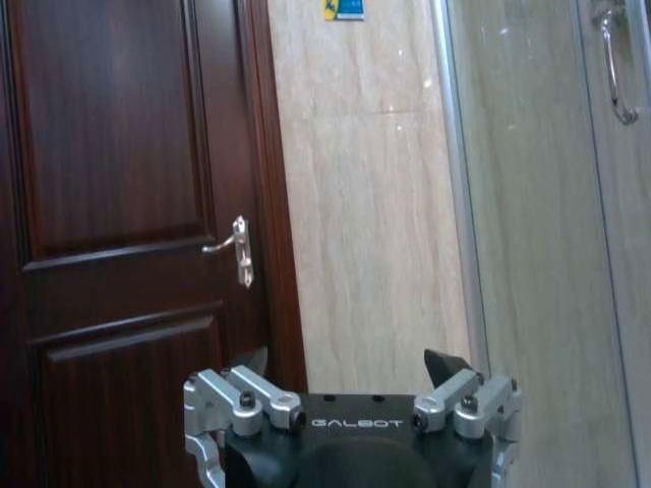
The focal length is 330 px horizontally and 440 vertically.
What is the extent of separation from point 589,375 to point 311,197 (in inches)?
26.70

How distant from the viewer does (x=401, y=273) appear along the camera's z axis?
924 mm

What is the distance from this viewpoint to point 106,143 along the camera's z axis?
2.810 feet

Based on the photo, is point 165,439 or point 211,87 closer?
point 165,439

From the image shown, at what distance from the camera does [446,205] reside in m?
0.970

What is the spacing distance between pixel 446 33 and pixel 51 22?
106.6 cm

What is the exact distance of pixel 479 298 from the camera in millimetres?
929

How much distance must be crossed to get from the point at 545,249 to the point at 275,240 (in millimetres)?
631

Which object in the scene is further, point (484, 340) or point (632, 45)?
point (484, 340)

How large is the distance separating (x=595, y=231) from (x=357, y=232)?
0.511 m

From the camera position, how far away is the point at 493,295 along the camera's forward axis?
0.903 metres

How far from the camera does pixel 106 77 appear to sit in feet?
2.842

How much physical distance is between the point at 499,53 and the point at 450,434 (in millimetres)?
925

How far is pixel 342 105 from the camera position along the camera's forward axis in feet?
3.004

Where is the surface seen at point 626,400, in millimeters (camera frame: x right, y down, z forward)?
(545, 207, 605)

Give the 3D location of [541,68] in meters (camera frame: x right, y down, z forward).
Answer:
(0.470, -0.299, 0.727)

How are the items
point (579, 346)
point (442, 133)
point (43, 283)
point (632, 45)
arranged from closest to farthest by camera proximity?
1. point (632, 45)
2. point (579, 346)
3. point (43, 283)
4. point (442, 133)

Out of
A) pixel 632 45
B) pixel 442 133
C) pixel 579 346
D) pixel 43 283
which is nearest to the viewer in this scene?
pixel 632 45

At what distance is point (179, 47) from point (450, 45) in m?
0.777

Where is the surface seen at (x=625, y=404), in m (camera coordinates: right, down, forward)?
(0.545, 0.214, 0.608)

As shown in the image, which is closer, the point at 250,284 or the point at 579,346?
the point at 579,346

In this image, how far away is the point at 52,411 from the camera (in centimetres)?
79.3

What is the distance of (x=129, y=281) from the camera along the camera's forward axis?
0.849 metres
